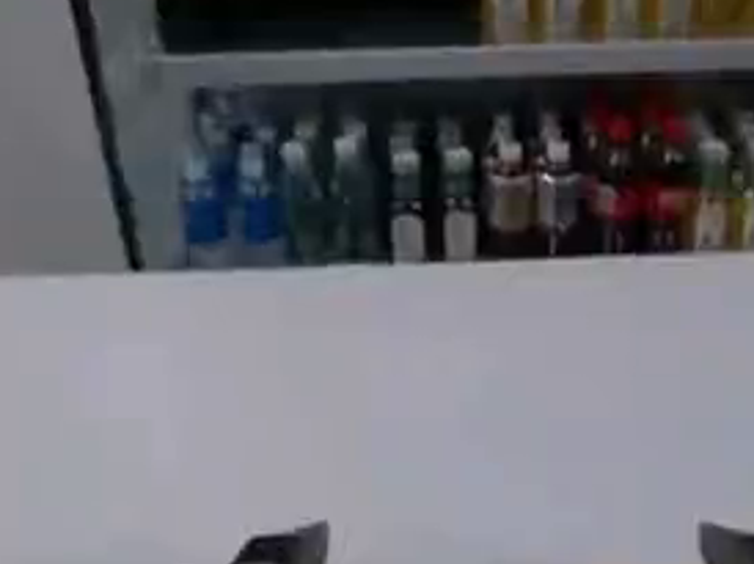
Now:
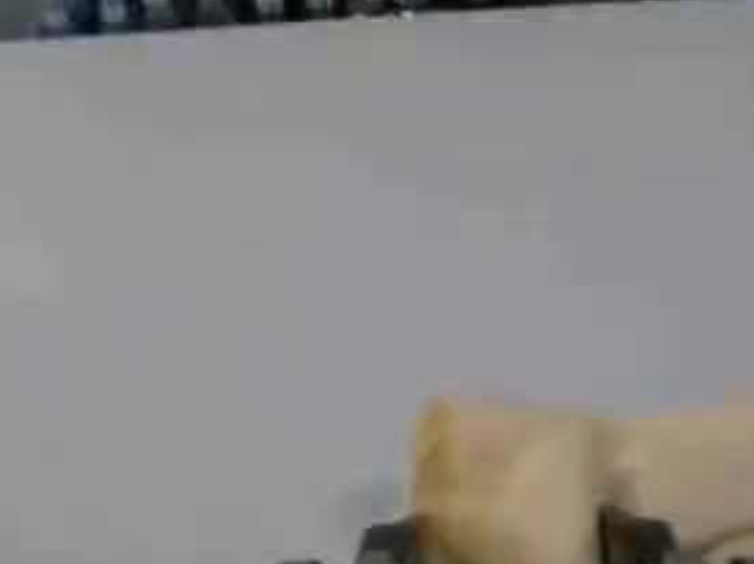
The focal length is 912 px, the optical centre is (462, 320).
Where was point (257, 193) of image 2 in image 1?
[400, 532]
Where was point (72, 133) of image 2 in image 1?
[196, 413]
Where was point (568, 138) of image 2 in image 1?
out of view
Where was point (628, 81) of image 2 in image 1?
out of view
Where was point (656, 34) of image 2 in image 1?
out of view
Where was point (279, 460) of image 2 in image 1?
out of view
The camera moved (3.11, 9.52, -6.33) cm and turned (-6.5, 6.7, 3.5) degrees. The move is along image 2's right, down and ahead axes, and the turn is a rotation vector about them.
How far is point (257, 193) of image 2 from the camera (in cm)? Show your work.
Same point in image 1: (400, 532)
Lens distortion: small
Corrected for the turn = (400, 532) rotated by (6.5, -6.7, -3.5) degrees = (304, 434)
Disparity in y = 434 − 193 = 241 px
Pixels from centre = 434 − 320 = 114 px
Depth = (focal length × move down − pixels from centre × move ahead) / disparity = (912 × 9.52 − 114 × (-6.33)) / 241 = (8682.24 − (-721.62)) / 241 = 9403.86 / 241 = 39.0 cm
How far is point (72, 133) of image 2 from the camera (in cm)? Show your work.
Same point in image 1: (196, 413)
Lens distortion: small
Corrected for the turn = (196, 413) rotated by (6.5, -6.7, -3.5) degrees = (81, 331)
Disparity in y = 331 − 133 = 198 px
Pixels from centre = 331 − 320 = 11 px
Depth = (focal length × move down − pixels from centre × move ahead) / disparity = (912 × 9.52 − 11 × (-6.33)) / 198 = (8682.24 − (-69.63)) / 198 = 8751.87 / 198 = 44.2 cm
